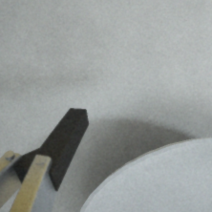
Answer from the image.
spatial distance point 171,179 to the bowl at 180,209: 4.5 centimetres
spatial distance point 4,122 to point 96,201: 9.5 centimetres
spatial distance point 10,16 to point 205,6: 14.5 centimetres
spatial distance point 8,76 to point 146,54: 10.7 centimetres
